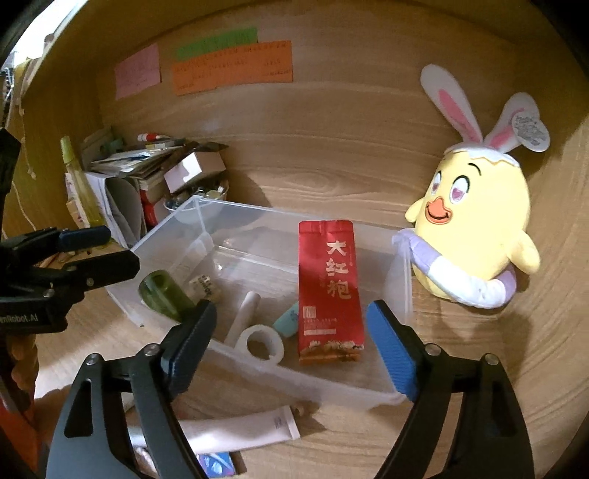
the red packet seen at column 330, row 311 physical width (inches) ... 2.1
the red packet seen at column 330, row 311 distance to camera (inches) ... 7.3
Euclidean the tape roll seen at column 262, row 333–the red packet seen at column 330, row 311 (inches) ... 2.4
